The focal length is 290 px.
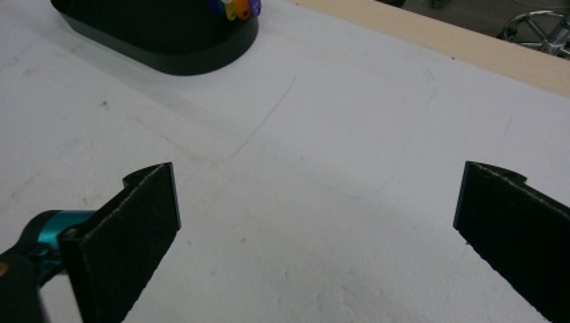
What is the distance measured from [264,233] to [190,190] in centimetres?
7.8

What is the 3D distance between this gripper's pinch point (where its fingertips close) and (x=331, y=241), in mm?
133

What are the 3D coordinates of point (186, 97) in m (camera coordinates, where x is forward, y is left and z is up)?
(0.312, 0.105, 0.069)

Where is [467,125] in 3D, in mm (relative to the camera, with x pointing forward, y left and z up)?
(274, -173, 34)

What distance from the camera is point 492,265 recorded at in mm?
79

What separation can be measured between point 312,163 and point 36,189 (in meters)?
0.258

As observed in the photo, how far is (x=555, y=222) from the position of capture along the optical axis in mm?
62

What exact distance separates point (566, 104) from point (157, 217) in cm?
37.3

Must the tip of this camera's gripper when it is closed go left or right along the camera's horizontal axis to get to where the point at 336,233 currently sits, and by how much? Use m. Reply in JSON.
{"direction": "right", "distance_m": 0.033}

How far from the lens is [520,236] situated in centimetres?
7.0

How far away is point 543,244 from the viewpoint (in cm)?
6.5

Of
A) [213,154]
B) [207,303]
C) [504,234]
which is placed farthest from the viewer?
[213,154]

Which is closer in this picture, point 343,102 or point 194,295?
point 194,295

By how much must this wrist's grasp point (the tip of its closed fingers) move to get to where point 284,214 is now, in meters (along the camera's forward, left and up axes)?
(0.131, 0.009, -0.035)

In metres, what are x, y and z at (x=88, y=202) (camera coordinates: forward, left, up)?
(0.260, 0.176, -0.036)

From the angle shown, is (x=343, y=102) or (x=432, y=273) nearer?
(x=432, y=273)

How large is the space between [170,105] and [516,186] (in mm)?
303

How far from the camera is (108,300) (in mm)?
61

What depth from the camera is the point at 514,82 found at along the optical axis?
0.296 m

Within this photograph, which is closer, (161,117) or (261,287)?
(261,287)

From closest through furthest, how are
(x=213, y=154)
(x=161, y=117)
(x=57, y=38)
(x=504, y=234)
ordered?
(x=504, y=234), (x=213, y=154), (x=161, y=117), (x=57, y=38)

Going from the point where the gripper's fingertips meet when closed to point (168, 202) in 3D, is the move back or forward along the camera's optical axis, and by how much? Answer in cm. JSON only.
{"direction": "back", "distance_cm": 2.6}

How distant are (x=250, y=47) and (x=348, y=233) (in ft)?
0.782

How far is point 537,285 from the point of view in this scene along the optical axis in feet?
0.219

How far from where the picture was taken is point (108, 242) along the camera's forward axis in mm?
62

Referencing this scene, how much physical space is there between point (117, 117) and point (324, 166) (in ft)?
0.725

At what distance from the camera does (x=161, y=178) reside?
0.272 ft
